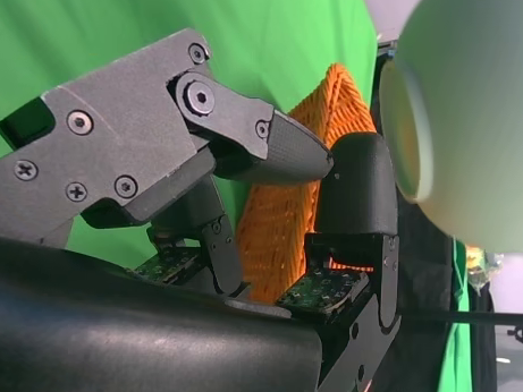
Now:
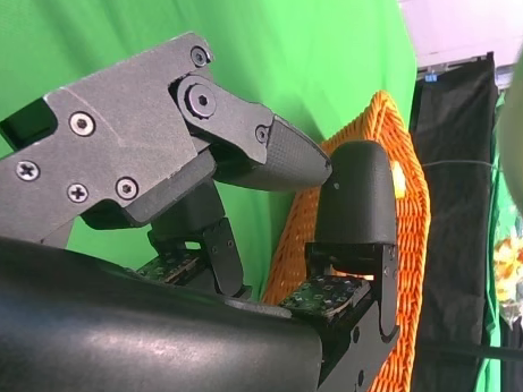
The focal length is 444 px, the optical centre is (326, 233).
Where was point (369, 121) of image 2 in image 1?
[325, 93]
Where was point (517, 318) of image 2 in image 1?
[485, 284]
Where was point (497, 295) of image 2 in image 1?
[465, 263]
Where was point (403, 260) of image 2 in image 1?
hidden
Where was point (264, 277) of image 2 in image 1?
hidden
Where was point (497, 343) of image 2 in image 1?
[465, 308]
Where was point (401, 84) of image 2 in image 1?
[360, 59]
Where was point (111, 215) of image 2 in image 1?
on the gripper
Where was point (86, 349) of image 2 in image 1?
on the gripper
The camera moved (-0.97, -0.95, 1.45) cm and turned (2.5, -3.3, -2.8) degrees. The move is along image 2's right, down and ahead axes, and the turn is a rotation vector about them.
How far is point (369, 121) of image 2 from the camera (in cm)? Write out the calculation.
Match in image 1: (325, 93)
Lens distortion: small
With the camera's turn undone = (325, 93) rotated by (-2.5, 3.3, 2.8) degrees = (357, 115)
Parallax in x = 357 - 369 = -12 px
Pixels from centre = 357 - 326 = 31 px
Depth = (focal length * move right - pixels from centre * move ahead) / parallax = (444 * (-0.97) - 31 * 1.45) / (-12) = (-430.68 - 44.95) / (-12) = -475.63 / (-12) = 39.6 cm
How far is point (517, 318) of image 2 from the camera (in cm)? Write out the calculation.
Match in image 1: (485, 284)
Lens distortion: small
With the camera's turn undone = (485, 284) rotated by (-2.5, 3.3, 2.8) degrees = (512, 314)
Parallax in x = 512 - 517 = -5 px, too small to triangulate
Depth ≈ 109.1 cm
